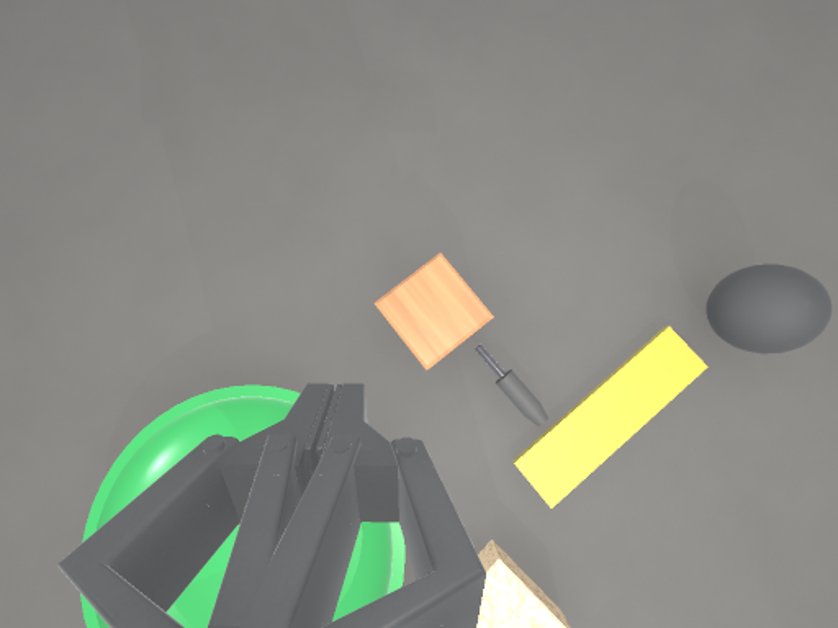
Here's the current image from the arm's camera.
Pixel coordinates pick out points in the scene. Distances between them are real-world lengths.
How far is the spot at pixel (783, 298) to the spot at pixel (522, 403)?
0.105 m
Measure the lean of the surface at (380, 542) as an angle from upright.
49°
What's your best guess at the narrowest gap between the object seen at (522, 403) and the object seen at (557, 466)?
0.006 m
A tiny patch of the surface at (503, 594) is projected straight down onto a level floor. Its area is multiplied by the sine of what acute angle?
90°
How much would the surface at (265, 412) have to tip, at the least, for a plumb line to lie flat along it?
54°
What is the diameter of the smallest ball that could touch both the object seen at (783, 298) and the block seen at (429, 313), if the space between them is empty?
0.098 m
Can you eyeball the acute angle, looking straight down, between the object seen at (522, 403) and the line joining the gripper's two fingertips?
49°
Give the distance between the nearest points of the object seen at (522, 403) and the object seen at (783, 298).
0.082 m
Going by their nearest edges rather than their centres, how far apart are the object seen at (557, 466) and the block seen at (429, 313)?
0.056 m
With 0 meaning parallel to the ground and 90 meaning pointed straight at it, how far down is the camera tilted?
81°
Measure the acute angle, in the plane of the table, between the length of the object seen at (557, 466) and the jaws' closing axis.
40°
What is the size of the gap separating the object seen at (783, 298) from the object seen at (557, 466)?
0.012 m
